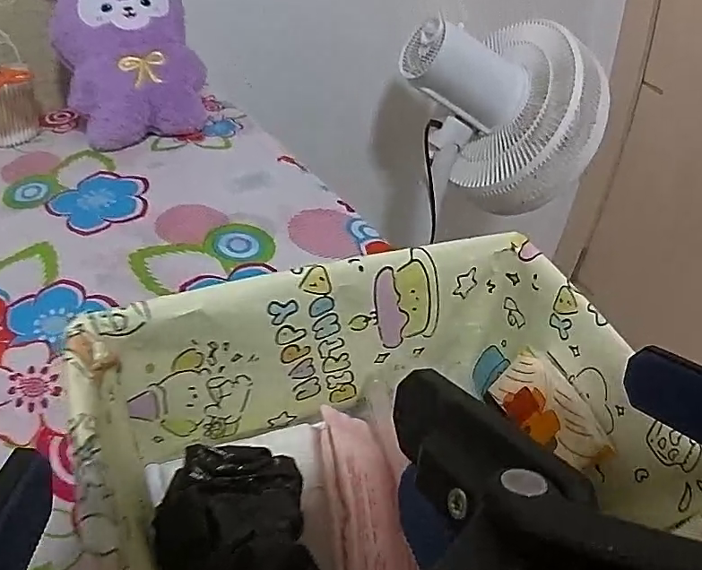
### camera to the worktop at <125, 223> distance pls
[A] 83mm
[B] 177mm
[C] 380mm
C

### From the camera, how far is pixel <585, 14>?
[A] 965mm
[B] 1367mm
A

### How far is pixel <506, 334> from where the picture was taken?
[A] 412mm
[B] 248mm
B

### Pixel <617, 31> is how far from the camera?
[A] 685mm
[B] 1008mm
B

